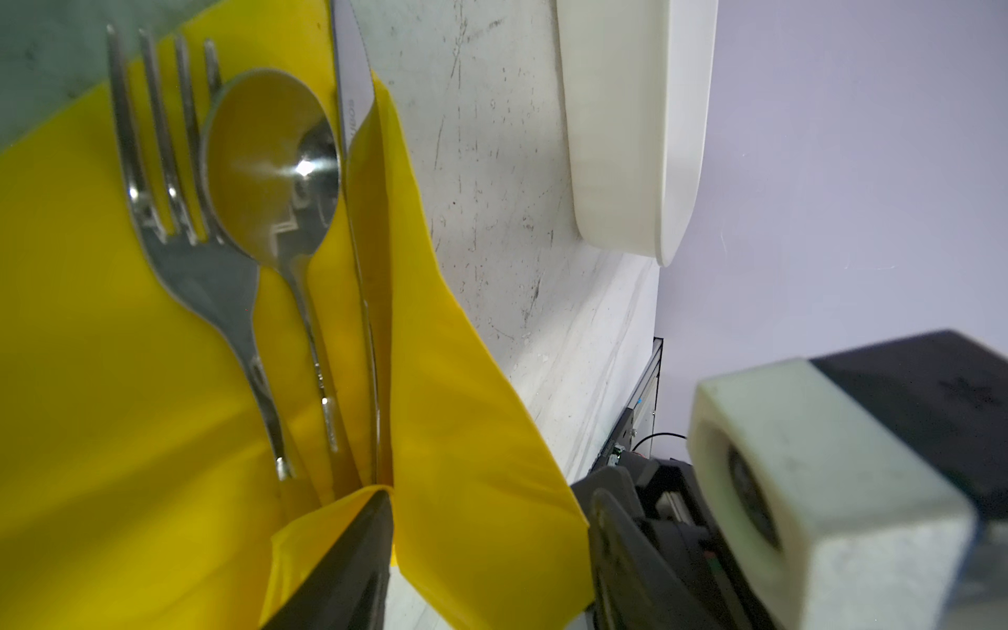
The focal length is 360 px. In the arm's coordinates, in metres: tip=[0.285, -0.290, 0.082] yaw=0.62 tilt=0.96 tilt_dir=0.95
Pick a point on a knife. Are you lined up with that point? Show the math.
Knife: at (351, 98)
Going straight down, the gripper lands at: (352, 438)
Gap right in the picture: about 0.007 m
Gap up in the picture: about 0.108 m
Picture right, in the arm's axes = (cos(yaw), sin(yaw)) = (cos(0.62), sin(0.62)) = (0.814, 0.581)
Picture up, in the arm's axes = (-sin(yaw), cos(yaw)) = (-0.581, 0.814)
Move = gap right * picture right + gap up * picture up = 0.007 * (0.814, 0.581) + 0.108 * (-0.581, 0.814) = (-0.057, 0.092) m
New position = tip + move = (0.285, -0.290) + (-0.057, 0.092) = (0.228, -0.198) m
Distance to move = sqrt((-0.057)^2 + 0.092^2) = 0.108 m
Lined up (within 0.02 m)? 0.108 >= 0.02, so no
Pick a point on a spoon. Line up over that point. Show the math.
Spoon: at (267, 163)
Going straight down, the gripper lands at: (352, 438)
Gap right in the picture: about -0.024 m
Gap up in the picture: about 0.085 m
Picture right, in the arm's axes = (cos(yaw), sin(yaw)) = (cos(0.62), sin(0.62)) = (0.814, 0.581)
Picture up, in the arm's axes = (-sin(yaw), cos(yaw)) = (-0.581, 0.814)
Move = gap right * picture right + gap up * picture up = -0.024 * (0.814, 0.581) + 0.085 * (-0.581, 0.814) = (-0.069, 0.055) m
New position = tip + move = (0.285, -0.290) + (-0.069, 0.055) = (0.216, -0.235) m
Distance to move = sqrt((-0.069)^2 + 0.055^2) = 0.088 m
Already lined up (within 0.02 m)? 0.088 >= 0.02, so no
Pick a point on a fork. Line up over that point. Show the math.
Fork: at (179, 234)
Going straight down, the gripper lands at: (352, 438)
Gap right in the picture: about -0.041 m
Gap up in the picture: about 0.068 m
Picture right, in the arm's axes = (cos(yaw), sin(yaw)) = (cos(0.62), sin(0.62)) = (0.814, 0.581)
Picture up, in the arm's axes = (-sin(yaw), cos(yaw)) = (-0.581, 0.814)
Move = gap right * picture right + gap up * picture up = -0.041 * (0.814, 0.581) + 0.068 * (-0.581, 0.814) = (-0.073, 0.032) m
New position = tip + move = (0.285, -0.290) + (-0.073, 0.032) = (0.212, -0.258) m
Distance to move = sqrt((-0.073)^2 + 0.032^2) = 0.080 m
Already lined up (within 0.02 m)? 0.080 >= 0.02, so no
